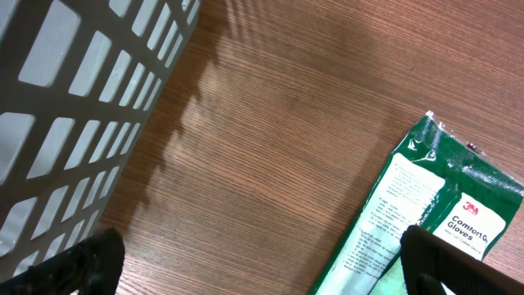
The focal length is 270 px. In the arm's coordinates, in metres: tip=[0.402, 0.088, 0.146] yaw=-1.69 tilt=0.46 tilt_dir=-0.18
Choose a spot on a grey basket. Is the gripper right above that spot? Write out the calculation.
Grey basket: pixel (90, 52)
Spot straight below the gripper: (257, 184)
Error right in the picture: about -0.067 m
Error up in the picture: about 0.070 m
Picture right, in the arm's axes = (cos(yaw), sin(yaw)) = (cos(-1.69), sin(-1.69)) = (-0.119, -0.993)
Picture up, in the arm's axes = (-sin(yaw), cos(yaw)) = (0.993, -0.119)
Move = error right * picture right + error up * picture up = -0.067 * (-0.119, -0.993) + 0.070 * (0.993, -0.119) = (0.077, 0.058) m
New position = tip + move = (0.402, 0.088) + (0.077, 0.058) = (0.479, 0.146) m
Length of the move = sqrt(0.077^2 + 0.058^2) = 0.096 m
Lined up (within 0.02 m)? 0.096 >= 0.02, so no
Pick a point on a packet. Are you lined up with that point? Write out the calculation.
Packet: pixel (440, 189)
Spot straight below the gripper: (257, 184)
Error right in the picture: about 0.170 m
Error up in the picture: about -0.003 m
Picture right, in the arm's axes = (cos(yaw), sin(yaw)) = (cos(-1.69), sin(-1.69)) = (-0.119, -0.993)
Picture up, in the arm's axes = (-sin(yaw), cos(yaw)) = (0.993, -0.119)
Move = error right * picture right + error up * picture up = 0.170 * (-0.119, -0.993) + (-0.003) * (0.993, -0.119) = (-0.023, -0.168) m
New position = tip + move = (0.402, 0.088) + (-0.023, -0.168) = (0.379, -0.080) m
Length of the move = sqrt((-0.023)^2 + (-0.168)^2) = 0.170 m
Lined up (within 0.02 m)? 0.170 >= 0.02, so no
